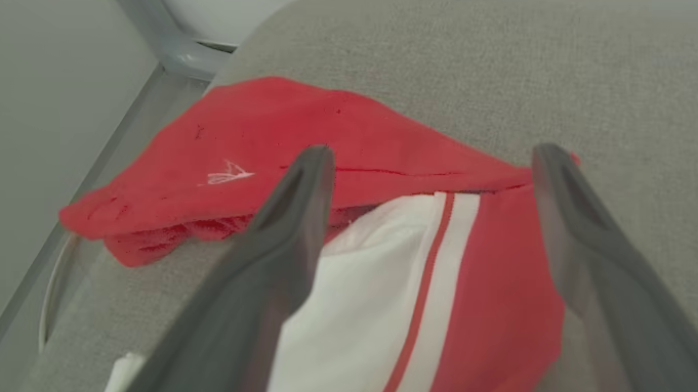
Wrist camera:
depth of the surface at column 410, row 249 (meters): 0.20
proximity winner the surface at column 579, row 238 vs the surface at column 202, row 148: surface at column 579, row 238
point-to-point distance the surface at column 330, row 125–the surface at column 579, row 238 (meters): 0.17
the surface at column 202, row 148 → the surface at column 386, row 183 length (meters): 0.09
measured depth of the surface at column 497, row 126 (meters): 0.28
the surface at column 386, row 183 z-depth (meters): 0.21
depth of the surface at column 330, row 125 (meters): 0.23
